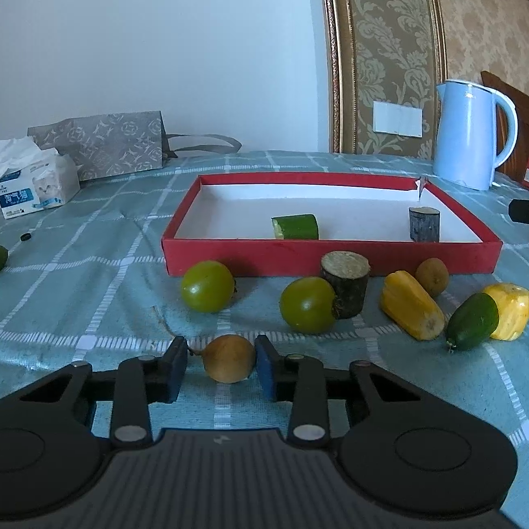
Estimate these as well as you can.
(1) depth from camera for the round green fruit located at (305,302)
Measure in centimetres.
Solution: 16.7
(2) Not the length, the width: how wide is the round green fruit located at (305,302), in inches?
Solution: 1.2
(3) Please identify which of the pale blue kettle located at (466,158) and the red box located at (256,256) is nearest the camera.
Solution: red box
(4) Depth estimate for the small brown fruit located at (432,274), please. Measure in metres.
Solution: 0.191
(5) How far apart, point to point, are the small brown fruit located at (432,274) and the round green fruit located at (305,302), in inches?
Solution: 4.5
